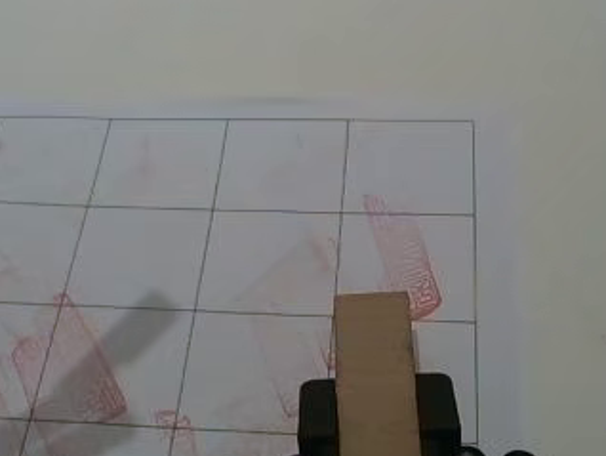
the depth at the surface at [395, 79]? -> Relative to the camera, the surface at [395, 79] sits at a depth of 0.234 m.
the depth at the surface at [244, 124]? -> Relative to the camera, the surface at [244, 124] sits at a depth of 0.236 m.
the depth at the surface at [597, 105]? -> Relative to the camera, the surface at [597, 105] sits at a depth of 0.220 m.
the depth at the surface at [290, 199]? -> Relative to the camera, the surface at [290, 199] sits at a depth of 0.224 m.
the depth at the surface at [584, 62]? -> Relative to the camera, the surface at [584, 62] sits at a depth of 0.227 m.
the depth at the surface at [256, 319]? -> Relative to the camera, the surface at [256, 319] sits at a depth of 0.212 m.
